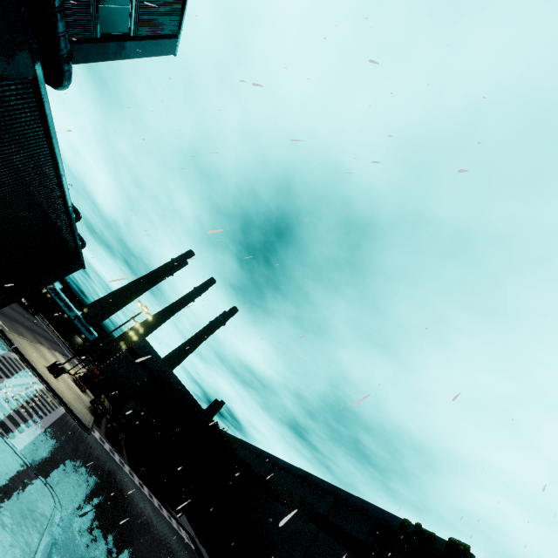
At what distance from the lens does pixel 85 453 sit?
18.0 meters

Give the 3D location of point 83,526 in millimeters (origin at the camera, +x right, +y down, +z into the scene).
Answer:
(-7399, 9344, 10547)

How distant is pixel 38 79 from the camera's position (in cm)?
363

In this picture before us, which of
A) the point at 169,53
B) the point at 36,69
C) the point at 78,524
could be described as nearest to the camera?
the point at 36,69

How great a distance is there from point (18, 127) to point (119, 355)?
2009 inches

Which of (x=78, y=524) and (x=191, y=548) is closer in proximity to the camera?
(x=78, y=524)

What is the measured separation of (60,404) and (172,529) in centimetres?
1408

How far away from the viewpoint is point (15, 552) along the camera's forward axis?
6.19 m

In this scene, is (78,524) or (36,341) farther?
(36,341)

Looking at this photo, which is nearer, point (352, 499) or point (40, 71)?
point (40, 71)

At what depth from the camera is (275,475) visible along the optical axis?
31.7 m

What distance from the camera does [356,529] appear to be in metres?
21.1

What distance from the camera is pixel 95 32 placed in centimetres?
1180

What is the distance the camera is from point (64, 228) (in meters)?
7.55

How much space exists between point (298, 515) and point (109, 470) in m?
16.9

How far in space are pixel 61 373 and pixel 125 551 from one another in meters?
20.1

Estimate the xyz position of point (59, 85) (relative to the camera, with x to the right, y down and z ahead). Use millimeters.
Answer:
(-9143, -8052, 11633)

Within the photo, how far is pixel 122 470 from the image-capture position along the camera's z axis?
23.9m

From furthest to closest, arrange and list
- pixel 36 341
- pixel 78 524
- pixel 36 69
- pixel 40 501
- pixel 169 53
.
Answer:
pixel 36 341 > pixel 169 53 > pixel 78 524 > pixel 40 501 > pixel 36 69

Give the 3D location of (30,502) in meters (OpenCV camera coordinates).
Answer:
(-7.19, 6.46, 8.06)

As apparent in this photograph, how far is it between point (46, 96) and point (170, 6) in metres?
13.6

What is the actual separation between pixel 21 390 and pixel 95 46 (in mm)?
18325

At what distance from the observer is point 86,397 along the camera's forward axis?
36062mm
